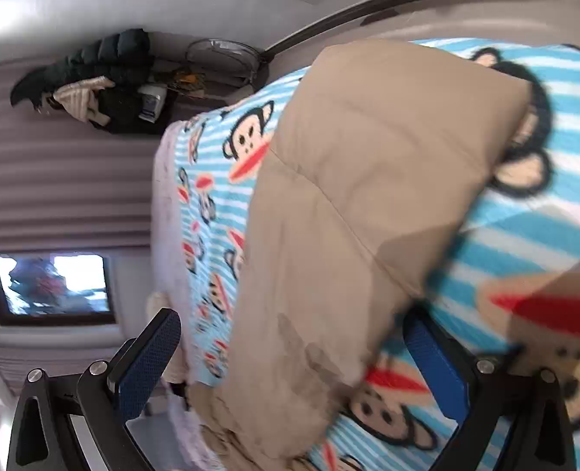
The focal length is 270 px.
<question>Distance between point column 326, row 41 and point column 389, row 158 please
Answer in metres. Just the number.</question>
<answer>1.288</answer>
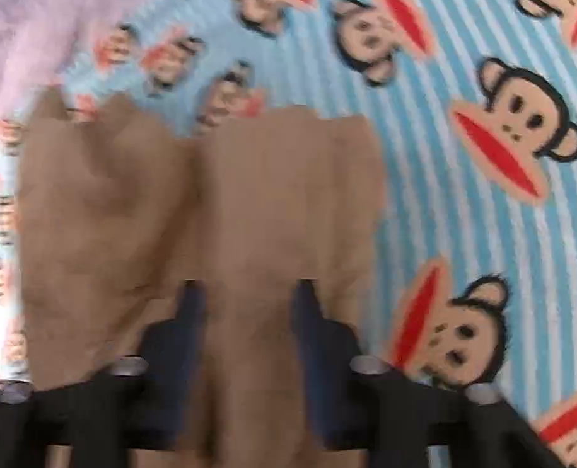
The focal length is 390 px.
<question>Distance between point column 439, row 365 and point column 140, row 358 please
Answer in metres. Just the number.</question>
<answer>0.173</answer>
